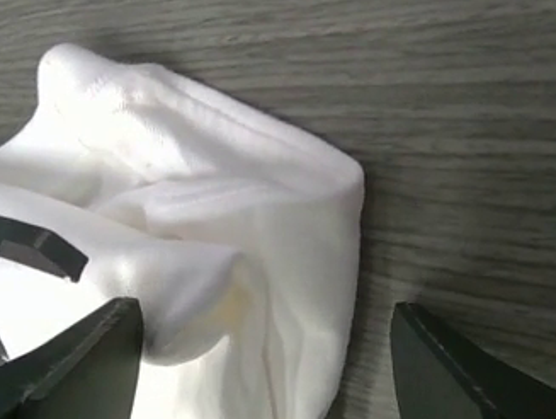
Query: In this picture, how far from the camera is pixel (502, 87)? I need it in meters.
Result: 0.131 m
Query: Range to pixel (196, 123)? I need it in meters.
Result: 0.169 m
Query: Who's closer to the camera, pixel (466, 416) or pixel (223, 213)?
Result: Pixel (466, 416)
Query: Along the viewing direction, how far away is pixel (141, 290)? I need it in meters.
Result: 0.150 m
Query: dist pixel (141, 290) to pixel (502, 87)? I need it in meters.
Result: 0.087 m
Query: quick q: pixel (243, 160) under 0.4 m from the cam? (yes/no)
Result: Yes
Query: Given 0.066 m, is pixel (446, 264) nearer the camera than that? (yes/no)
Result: No
